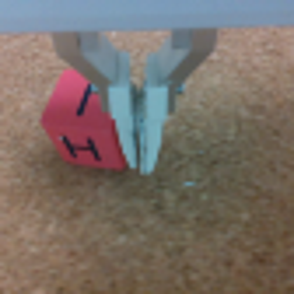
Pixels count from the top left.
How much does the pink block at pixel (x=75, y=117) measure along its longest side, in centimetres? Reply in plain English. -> A ruler laid along the pink block at pixel (x=75, y=117) would read about 4.3 centimetres.
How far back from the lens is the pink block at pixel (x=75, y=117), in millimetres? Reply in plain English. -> The pink block at pixel (x=75, y=117) lies at roughly 160 millimetres from the camera.
